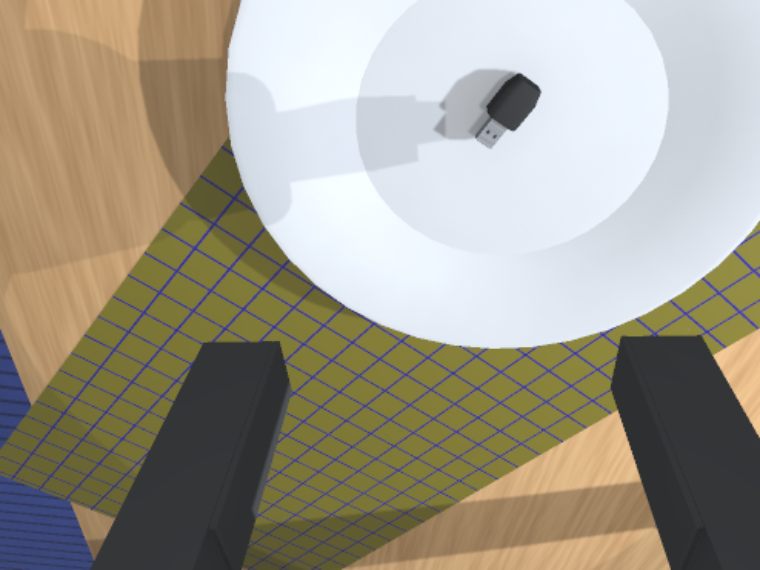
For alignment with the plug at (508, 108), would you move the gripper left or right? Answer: Right
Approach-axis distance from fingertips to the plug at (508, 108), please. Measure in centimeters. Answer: About 13.5 centimeters
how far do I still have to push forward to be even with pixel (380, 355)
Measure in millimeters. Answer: About 156 millimeters
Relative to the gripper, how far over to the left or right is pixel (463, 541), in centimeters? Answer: 2.3 centimeters right
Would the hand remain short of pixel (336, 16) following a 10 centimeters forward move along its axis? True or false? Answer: True
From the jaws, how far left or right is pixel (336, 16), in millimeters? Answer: 41 millimeters left
